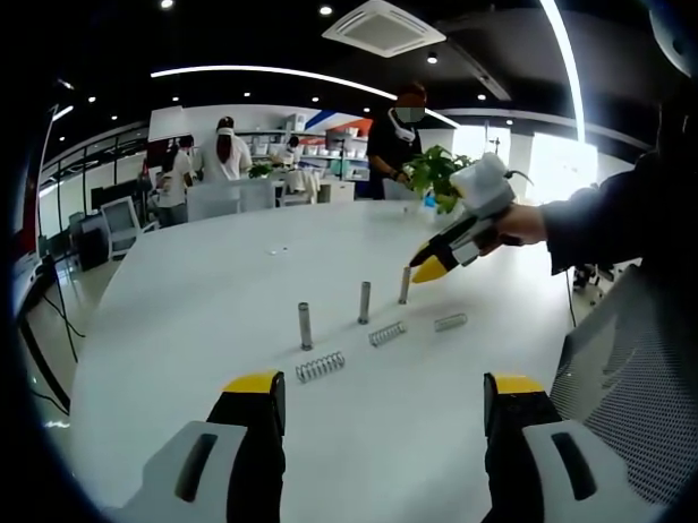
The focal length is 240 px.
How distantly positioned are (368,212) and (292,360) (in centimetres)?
93.1

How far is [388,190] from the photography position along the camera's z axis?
4.941ft

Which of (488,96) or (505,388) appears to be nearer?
(505,388)

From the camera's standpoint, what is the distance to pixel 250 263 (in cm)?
49.6

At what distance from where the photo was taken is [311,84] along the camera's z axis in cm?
342.4

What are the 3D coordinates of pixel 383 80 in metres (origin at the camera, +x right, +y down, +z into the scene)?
(0.502, -3.166, 3.258)

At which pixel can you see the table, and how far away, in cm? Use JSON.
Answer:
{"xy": [331, 247], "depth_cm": 61.3}

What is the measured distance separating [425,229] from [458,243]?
0.58 meters

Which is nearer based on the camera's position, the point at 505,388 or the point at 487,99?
the point at 505,388

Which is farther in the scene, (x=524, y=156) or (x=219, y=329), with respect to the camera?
(x=524, y=156)

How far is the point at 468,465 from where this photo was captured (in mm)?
121

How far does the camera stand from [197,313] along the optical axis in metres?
0.31

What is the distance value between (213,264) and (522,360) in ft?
1.97

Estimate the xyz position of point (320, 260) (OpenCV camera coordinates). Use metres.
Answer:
(-0.063, -0.001, 0.521)

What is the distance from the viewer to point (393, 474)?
0.406 feet

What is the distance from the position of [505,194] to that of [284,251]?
0.48m

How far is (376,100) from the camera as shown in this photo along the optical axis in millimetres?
3955

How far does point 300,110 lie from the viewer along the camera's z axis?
151.16 inches
